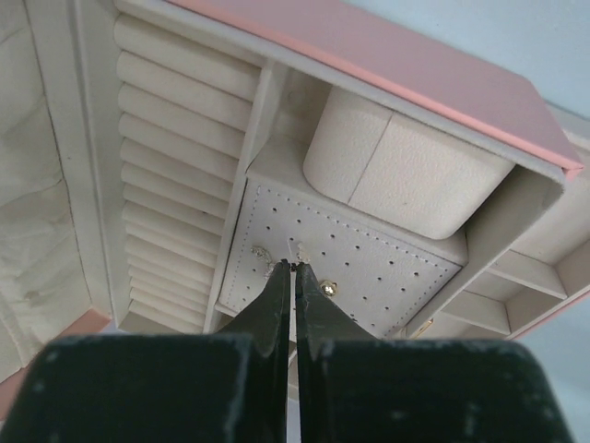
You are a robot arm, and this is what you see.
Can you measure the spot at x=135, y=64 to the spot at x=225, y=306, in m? 0.14 m.
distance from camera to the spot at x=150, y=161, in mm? 168 mm.
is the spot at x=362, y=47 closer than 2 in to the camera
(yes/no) No.
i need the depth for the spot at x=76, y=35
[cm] 12 cm.
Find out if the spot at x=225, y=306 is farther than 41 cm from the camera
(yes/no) No.
